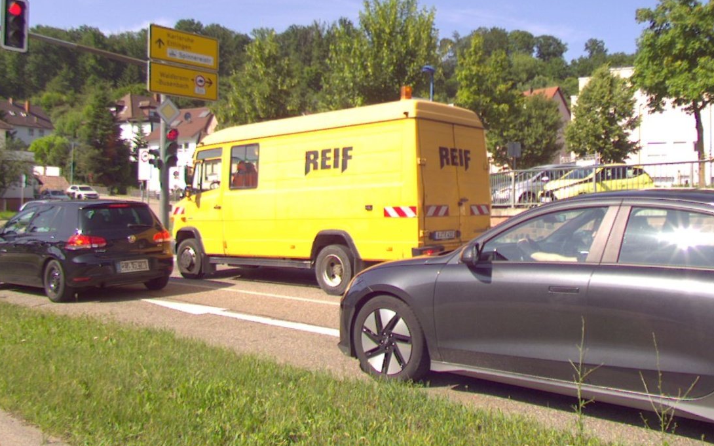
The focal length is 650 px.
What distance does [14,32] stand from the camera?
16.7m

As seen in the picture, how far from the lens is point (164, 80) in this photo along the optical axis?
19.4 m

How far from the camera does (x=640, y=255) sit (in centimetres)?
381

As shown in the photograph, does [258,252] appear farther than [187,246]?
No

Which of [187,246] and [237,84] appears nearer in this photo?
[187,246]

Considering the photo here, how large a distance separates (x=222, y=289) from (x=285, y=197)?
1.84 m

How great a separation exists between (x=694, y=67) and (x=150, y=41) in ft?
48.5

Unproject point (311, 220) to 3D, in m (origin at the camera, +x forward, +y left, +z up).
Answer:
(10.09, 0.68, 0.05)

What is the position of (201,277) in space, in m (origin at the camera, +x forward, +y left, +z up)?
(12.14, 2.79, -0.93)

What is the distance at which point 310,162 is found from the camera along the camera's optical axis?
10.1m

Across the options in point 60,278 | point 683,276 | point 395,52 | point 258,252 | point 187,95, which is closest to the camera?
point 683,276

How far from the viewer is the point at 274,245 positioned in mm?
10680

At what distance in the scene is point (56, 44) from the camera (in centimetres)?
1762

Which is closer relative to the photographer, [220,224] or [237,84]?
[220,224]

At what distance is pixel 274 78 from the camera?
106 feet

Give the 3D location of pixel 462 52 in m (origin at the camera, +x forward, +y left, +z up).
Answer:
(25.87, -4.30, 6.74)

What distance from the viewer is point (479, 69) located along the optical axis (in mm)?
25714

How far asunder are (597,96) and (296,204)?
32188mm

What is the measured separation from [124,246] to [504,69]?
20.8 meters

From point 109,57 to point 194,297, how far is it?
36.1 ft

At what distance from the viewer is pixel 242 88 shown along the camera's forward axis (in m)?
33.0

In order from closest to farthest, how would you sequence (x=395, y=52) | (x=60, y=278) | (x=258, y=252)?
(x=60, y=278) → (x=258, y=252) → (x=395, y=52)

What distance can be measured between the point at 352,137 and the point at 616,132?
3247 cm
